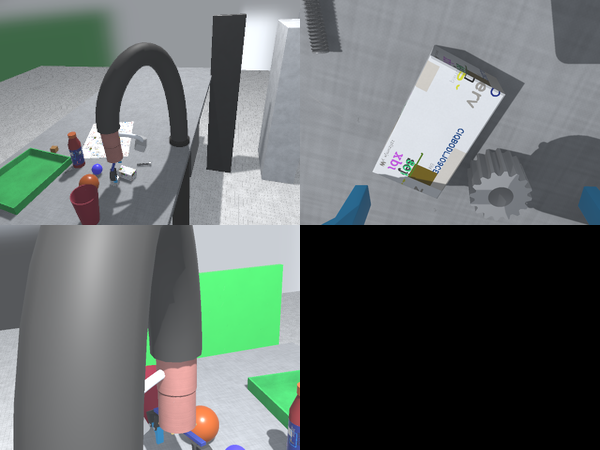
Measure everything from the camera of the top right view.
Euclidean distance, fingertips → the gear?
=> 1.8 centimeters
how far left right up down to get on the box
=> left: 1.6 centimeters, up: 3.2 centimeters
